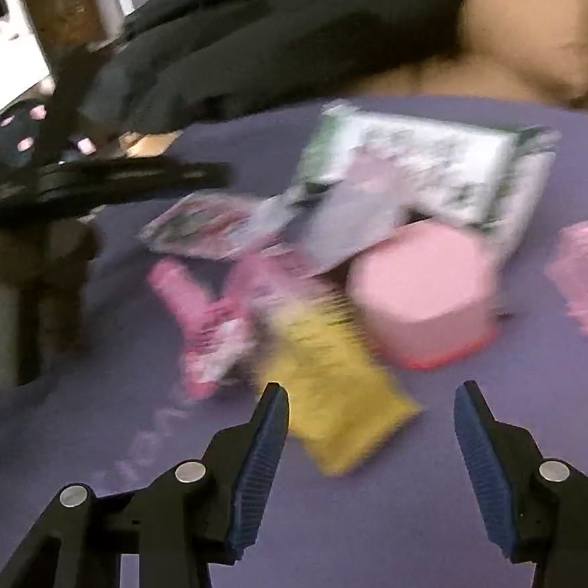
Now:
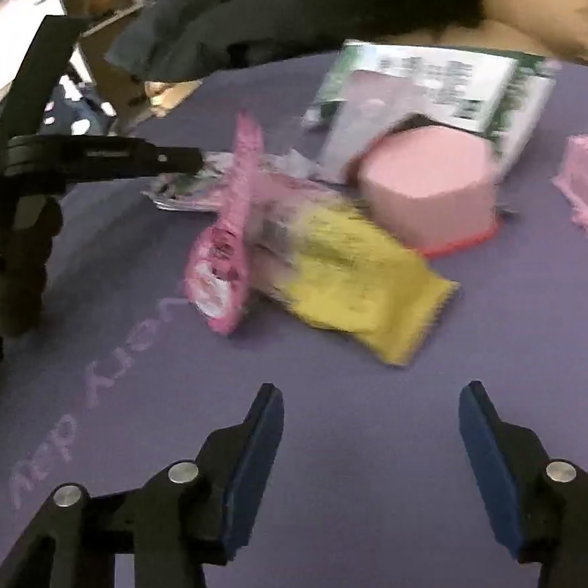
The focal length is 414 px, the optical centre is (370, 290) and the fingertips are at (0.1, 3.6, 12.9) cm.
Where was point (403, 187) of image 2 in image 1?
[396, 303]
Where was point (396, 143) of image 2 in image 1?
[389, 250]
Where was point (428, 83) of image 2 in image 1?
[418, 161]
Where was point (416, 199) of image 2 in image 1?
[414, 319]
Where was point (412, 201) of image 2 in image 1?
[410, 322]
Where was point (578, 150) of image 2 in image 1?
[577, 243]
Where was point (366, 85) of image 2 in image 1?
[352, 166]
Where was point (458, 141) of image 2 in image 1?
[454, 247]
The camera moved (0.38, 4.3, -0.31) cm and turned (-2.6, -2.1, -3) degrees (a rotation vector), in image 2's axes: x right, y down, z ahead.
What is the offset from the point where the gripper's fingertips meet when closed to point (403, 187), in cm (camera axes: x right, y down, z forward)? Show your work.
Same point in image 1: (396, 303)
Lens distortion: small
With the camera's turn undone = (396, 303) rotated by (2.6, 2.1, 3) degrees = (411, 286)
Parallax in y = 286 - 187 = 99 px
Pixels from centre = 286 - 290 = -4 px
Depth = (focal length * move down - pixels from centre * move ahead) / parallax = (414 * 4.3 - (-4) * (-0.31)) / 99 = (1780.2 - 1.24) / 99 = 1778.96 / 99 = 18.0 cm
Right of the camera = (x - centre x) * depth / focal length = (403 - 370) * 18.0 / 414 = 1.4 cm
Down from the camera = (y - centre y) * depth / focal length = (187 - 290) * 18.0 / 414 = -4.5 cm
Offset = (right, down, depth) - fingertips = (1.4, -4.5, 18.0) - (0.1, 3.6, 12.9) = (1.3, -8.1, 5.1) cm
Between the fingers? no
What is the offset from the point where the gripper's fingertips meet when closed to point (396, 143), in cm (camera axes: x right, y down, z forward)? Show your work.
Same point in image 1: (389, 250)
Lens distortion: too large to triangulate
Estimated depth: about 19.4 cm
Right of the camera: about 1.3 cm
Down from the camera: about -7.2 cm
Offset = (right, down, depth) - fingertips = (1.3, -7.2, 19.4) - (0.1, 3.6, 12.9) = (1.2, -10.8, 6.5) cm
Between the fingers? no
